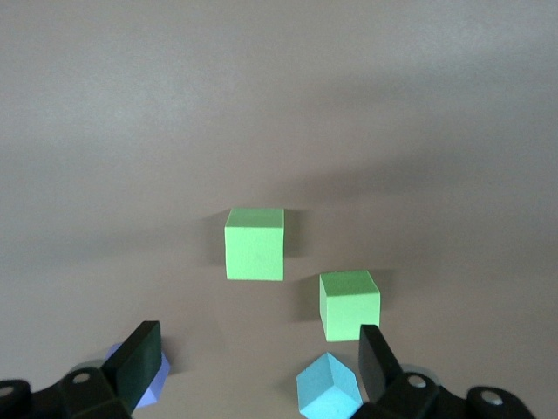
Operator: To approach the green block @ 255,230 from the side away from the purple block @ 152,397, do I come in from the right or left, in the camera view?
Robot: right
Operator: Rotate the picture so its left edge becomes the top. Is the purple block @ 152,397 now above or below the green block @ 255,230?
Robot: above
